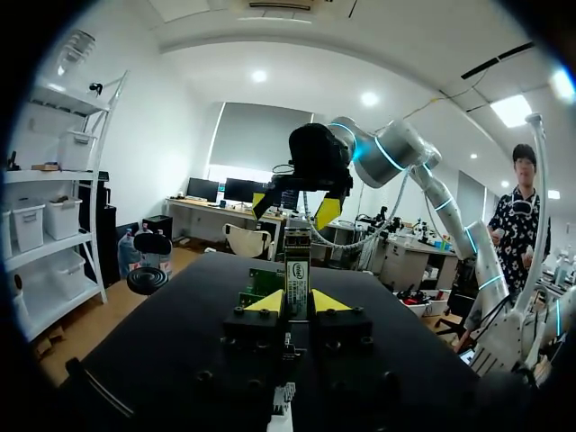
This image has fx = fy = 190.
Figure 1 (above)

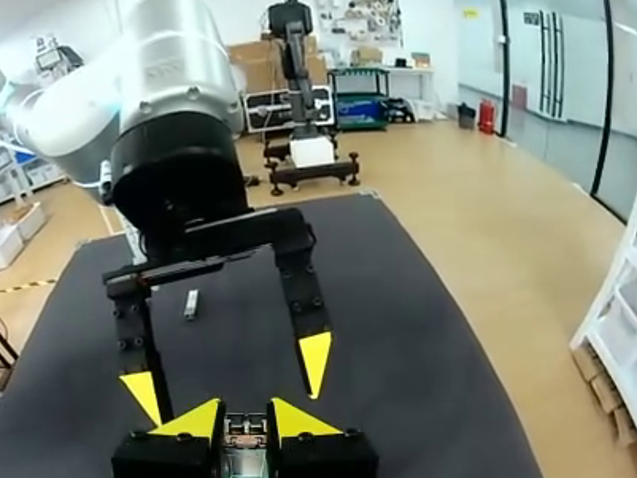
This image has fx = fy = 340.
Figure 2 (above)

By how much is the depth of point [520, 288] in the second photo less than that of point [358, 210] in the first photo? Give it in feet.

5.2 ft

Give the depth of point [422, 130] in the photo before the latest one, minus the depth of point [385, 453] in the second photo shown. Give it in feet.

6.7 ft

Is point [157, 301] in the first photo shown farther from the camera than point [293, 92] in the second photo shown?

no

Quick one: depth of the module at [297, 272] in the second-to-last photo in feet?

0.4 ft

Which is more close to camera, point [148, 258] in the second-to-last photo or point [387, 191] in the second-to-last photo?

point [148, 258] in the second-to-last photo

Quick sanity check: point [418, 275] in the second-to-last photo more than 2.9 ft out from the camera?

yes

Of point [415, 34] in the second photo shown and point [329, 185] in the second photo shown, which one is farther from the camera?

point [415, 34] in the second photo shown

